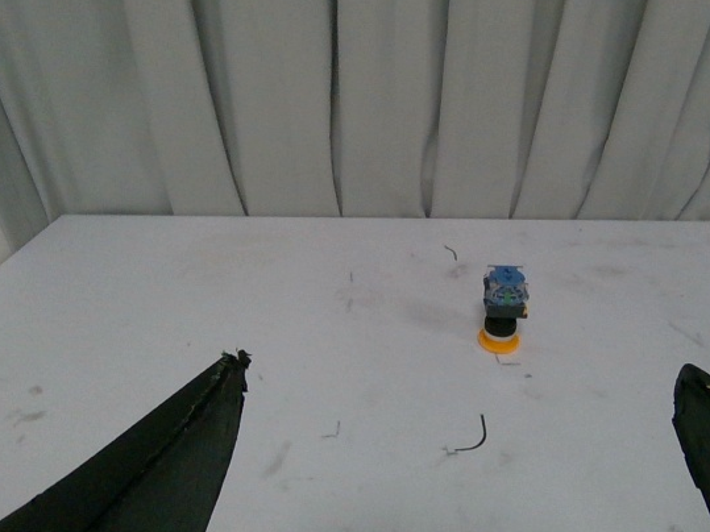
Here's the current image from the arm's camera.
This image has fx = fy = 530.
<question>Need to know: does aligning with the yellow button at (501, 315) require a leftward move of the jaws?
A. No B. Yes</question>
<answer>A. No</answer>
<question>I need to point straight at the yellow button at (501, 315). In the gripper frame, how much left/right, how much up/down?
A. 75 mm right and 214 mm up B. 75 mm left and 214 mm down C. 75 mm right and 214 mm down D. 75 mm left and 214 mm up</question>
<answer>C. 75 mm right and 214 mm down</answer>
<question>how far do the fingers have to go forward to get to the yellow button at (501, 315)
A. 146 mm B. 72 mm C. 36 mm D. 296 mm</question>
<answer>D. 296 mm</answer>
